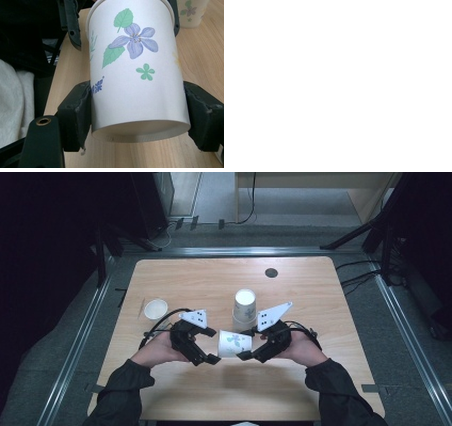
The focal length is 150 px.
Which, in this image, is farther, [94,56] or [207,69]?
[207,69]

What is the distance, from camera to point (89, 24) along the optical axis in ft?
0.32

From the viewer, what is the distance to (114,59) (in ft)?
0.24

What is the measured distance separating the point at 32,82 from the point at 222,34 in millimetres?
399

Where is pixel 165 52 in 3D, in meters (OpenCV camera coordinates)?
(0.027, -0.016, 0.075)

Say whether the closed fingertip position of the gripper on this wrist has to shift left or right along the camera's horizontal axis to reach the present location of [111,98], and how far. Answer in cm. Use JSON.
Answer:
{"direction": "left", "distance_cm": 1.7}

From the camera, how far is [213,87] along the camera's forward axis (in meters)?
0.22

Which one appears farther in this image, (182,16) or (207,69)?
(182,16)

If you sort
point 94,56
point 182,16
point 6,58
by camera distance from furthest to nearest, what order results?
point 6,58
point 182,16
point 94,56

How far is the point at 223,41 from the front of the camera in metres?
0.28

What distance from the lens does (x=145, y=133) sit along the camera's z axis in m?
0.08

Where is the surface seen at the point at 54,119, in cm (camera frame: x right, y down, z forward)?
(-2.5, 1.5, 6.8)

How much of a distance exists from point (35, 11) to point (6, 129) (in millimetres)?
222

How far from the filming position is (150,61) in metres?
0.07

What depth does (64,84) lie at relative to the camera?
0.29m

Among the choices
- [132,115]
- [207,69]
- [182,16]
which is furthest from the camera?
[182,16]

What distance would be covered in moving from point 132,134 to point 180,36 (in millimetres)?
291

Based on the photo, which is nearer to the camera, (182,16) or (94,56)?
(94,56)

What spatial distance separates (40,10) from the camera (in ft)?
1.00

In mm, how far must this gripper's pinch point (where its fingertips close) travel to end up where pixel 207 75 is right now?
190

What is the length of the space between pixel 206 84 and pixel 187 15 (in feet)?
0.51

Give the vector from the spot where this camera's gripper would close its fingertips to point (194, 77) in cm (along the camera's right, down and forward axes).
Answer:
(11.8, -1.6, 12.8)

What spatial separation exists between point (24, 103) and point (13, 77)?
0.06 m

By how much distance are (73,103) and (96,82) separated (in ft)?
0.06

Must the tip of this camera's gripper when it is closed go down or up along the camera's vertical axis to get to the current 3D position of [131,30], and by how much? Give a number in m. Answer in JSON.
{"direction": "up", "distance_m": 0.033}

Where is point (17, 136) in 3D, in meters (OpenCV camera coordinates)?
(-0.136, 0.076, 0.229)

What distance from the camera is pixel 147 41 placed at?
0.241 feet
